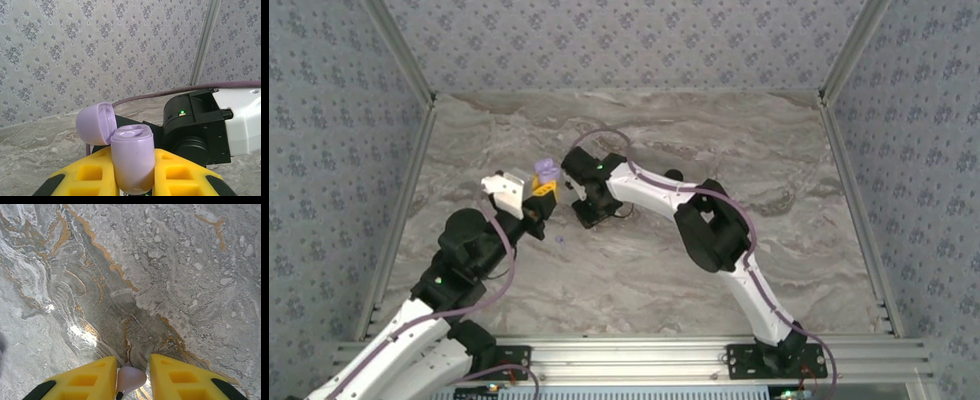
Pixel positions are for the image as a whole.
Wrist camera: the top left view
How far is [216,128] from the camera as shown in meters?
0.151

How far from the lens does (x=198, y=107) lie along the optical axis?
0.177m

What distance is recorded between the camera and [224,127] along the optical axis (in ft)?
0.485

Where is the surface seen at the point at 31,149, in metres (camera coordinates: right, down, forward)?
(-0.290, 0.147, 0.456)

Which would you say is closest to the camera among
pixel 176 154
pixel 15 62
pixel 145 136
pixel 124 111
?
pixel 145 136

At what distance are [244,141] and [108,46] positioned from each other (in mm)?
551

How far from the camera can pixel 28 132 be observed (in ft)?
1.675

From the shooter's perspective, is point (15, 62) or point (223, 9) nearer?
point (15, 62)

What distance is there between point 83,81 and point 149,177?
0.592 metres

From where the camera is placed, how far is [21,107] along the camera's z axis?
54.2 centimetres

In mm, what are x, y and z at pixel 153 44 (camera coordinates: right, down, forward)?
(92, -237, 709)

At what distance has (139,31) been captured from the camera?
0.648m

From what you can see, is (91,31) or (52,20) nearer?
(52,20)

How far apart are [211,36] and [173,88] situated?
325 mm

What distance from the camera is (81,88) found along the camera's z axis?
0.626 m

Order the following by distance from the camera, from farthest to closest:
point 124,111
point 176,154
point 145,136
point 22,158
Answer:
point 124,111
point 22,158
point 176,154
point 145,136

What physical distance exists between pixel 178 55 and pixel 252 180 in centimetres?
59.7

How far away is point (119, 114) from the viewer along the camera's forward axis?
0.629 meters

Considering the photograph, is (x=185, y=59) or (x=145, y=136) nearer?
(x=145, y=136)

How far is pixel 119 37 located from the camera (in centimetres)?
61.4

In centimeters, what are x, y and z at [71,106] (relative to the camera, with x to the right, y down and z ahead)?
(-24.3, 3.4, 63.8)

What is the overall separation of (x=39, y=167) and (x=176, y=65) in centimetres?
72.9
